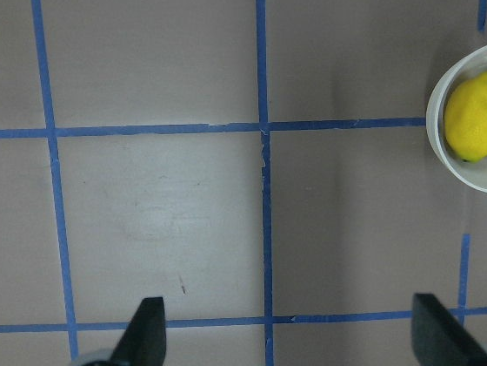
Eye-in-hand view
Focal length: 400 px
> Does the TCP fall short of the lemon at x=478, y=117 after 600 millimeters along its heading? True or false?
False.
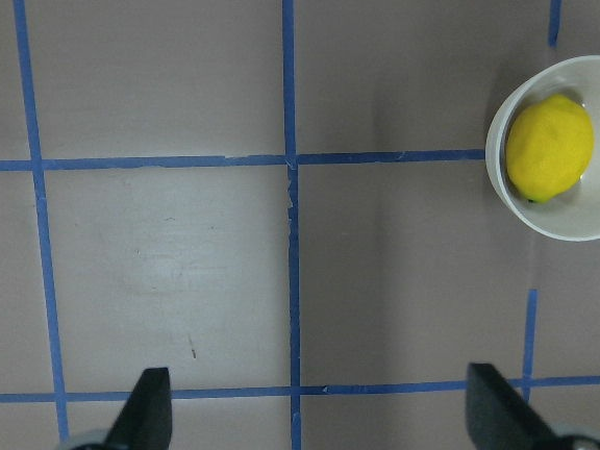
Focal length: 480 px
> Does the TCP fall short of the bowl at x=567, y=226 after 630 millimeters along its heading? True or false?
False.
